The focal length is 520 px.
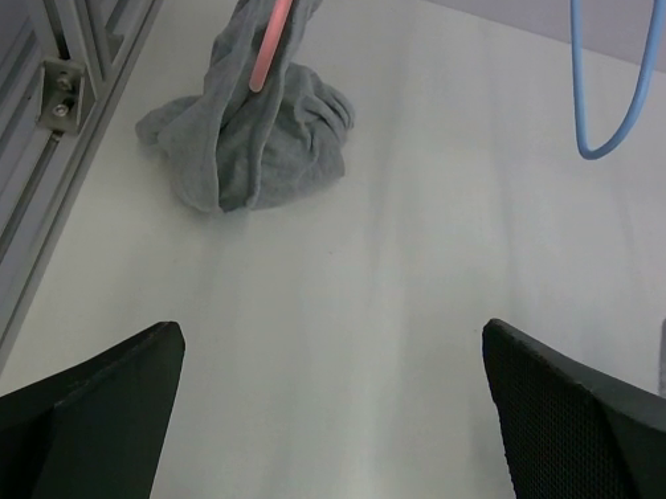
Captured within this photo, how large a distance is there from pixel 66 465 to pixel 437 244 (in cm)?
45.1

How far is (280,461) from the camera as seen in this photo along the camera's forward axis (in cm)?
38.4

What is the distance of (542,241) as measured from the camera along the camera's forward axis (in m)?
0.543

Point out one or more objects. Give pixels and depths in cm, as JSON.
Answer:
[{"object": "table", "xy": [331, 306], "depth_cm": 45.2}]

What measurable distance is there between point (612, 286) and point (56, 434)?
566 mm

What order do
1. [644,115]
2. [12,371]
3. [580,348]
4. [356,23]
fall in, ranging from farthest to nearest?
1. [644,115]
2. [356,23]
3. [580,348]
4. [12,371]

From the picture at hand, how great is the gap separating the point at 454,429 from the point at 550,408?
1.149ft

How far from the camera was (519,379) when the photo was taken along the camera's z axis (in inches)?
4.67

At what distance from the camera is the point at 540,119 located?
2.068 ft

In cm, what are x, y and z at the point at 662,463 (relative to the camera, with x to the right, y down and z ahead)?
(4.3, 2.8, 6.7)

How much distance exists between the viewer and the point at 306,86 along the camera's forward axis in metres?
0.460

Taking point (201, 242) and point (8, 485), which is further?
point (201, 242)

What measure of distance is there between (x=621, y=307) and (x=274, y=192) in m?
0.369

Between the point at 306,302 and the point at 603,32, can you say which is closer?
the point at 306,302

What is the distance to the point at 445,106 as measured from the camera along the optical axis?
60.1 cm

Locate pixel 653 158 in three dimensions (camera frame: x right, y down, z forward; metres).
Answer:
(0.398, -0.113, 0.647)

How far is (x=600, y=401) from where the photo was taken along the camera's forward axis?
85mm

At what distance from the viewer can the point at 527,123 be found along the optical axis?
2.037 ft
